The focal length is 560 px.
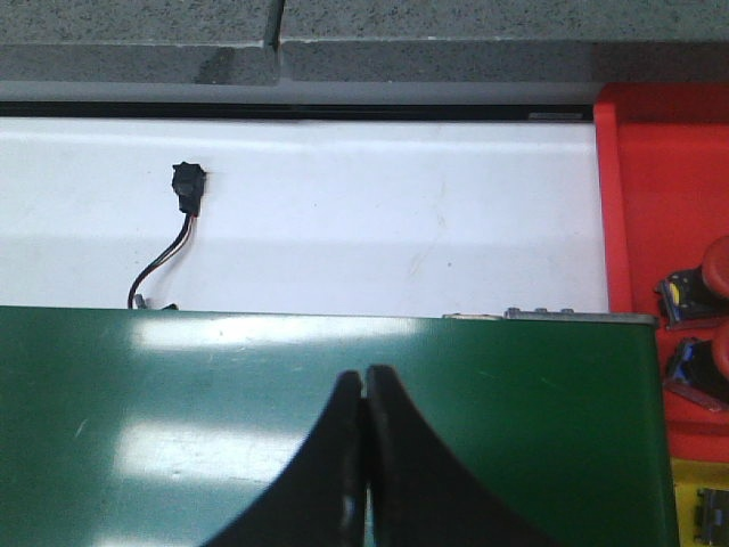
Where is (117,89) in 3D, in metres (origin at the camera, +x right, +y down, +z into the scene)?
(-0.195, -0.134, 0.437)

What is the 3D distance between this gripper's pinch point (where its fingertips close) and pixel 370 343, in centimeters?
18.1

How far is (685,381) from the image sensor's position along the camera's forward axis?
1.030 ft

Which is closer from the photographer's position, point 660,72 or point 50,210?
point 660,72

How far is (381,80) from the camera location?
14.64 inches

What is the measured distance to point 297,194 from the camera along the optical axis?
41.5 centimetres

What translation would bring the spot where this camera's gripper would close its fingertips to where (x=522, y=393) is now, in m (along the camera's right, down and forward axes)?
(0.077, 0.035, 0.165)

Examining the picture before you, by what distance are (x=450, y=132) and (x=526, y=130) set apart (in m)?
0.056

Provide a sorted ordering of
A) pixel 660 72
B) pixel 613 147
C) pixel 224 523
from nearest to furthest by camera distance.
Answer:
pixel 224 523, pixel 660 72, pixel 613 147

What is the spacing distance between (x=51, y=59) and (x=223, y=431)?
0.279m

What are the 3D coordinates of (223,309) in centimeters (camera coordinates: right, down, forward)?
(-10.0, 3.3, 38.5)

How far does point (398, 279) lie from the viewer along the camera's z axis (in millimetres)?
382

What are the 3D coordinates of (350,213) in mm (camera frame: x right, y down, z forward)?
(-13, -35, 404)

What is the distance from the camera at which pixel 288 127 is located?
438mm

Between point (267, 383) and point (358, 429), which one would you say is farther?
point (267, 383)

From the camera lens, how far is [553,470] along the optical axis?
0.881 ft

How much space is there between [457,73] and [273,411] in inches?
9.27

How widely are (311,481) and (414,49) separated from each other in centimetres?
31.4

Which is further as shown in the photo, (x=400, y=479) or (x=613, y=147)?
(x=613, y=147)

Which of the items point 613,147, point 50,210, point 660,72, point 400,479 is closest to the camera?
point 400,479

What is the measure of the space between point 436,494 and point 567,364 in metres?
0.234

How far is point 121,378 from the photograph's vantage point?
30.6 cm

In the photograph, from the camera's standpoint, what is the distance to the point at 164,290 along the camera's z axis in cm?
39.5

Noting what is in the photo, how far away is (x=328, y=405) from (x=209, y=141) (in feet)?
1.254

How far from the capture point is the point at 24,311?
0.324m

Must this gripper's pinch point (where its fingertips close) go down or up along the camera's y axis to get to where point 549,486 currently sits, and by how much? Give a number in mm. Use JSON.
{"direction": "down", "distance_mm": 74}

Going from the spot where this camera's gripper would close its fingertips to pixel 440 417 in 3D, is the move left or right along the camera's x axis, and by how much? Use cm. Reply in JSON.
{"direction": "right", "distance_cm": 3.6}
